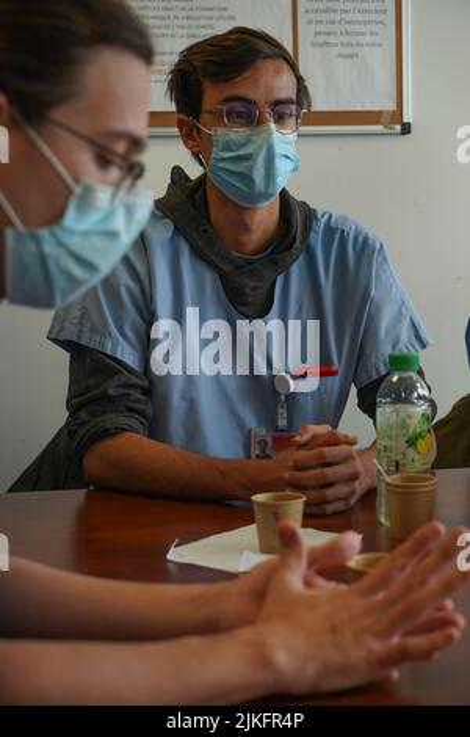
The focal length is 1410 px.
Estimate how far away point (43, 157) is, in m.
1.20
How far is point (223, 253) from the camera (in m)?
1.99
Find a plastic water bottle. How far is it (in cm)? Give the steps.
Pixel: (403, 424)
Opposite edges: (387, 524), (409, 353)
Span in pixels = √((409 − 387)² + (524 − 353)²) = 172 px
Actual span ≈ 19.9 cm
Distance from the camera = focal length × actual span ÷ span in pixels = 1410 × 19.9 ÷ 172 = 163.1 cm
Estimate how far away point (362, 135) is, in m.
2.62
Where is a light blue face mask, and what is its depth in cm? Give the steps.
Pixel: (253, 163)
Opposite edges: (207, 168), (298, 159)
Span in pixels = √((298 − 207)² + (168 − 159)²) = 91 px
Actual span ≈ 12.7 cm
Distance from the camera = focal length × actual span ÷ span in pixels = 1410 × 12.7 ÷ 91 = 196.8 cm
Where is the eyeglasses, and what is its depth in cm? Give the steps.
Pixel: (253, 113)
Opposite edges: (202, 112), (301, 118)
Span in pixels = √((301 − 202)² + (118 − 112)²) = 99 px
Actual span ≈ 13.8 cm
Distance from the camera = focal length × actual span ÷ span in pixels = 1410 × 13.8 ÷ 99 = 196.5 cm
